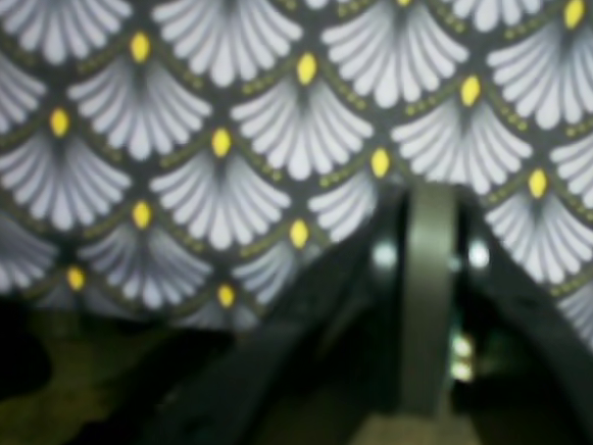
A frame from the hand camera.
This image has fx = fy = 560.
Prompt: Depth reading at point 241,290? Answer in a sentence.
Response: The depth of point 241,290 is 14.8 centimeters.

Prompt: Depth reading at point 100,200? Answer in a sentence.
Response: The depth of point 100,200 is 15.1 centimeters.

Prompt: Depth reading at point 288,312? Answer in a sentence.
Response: The depth of point 288,312 is 8.7 centimeters.

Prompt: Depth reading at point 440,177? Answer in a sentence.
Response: The depth of point 440,177 is 13.2 centimeters.

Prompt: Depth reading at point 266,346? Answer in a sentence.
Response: The depth of point 266,346 is 7.9 centimeters.

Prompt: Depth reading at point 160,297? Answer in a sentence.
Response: The depth of point 160,297 is 15.4 centimeters.

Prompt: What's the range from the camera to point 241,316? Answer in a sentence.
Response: The range from the camera to point 241,316 is 15.1 centimeters.

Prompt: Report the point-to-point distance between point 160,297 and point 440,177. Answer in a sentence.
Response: The real-world distance between point 160,297 and point 440,177 is approximately 7.9 centimeters.

